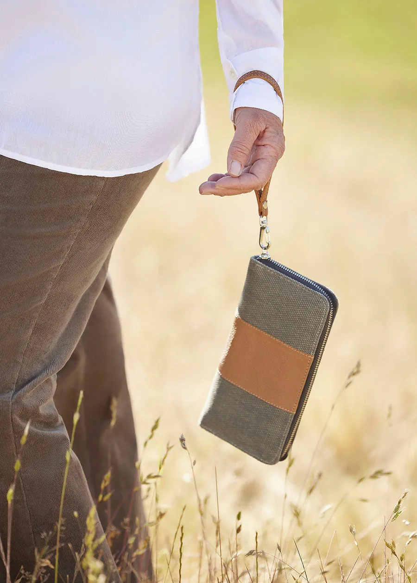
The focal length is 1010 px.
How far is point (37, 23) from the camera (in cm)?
99.3
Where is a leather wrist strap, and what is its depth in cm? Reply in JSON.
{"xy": [277, 89], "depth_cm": 113.3}
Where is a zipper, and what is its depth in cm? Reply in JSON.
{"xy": [319, 349], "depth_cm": 113.1}
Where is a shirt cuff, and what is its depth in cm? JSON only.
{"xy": [257, 98], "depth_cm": 111.4}
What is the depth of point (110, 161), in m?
1.023
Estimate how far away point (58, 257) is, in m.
1.006
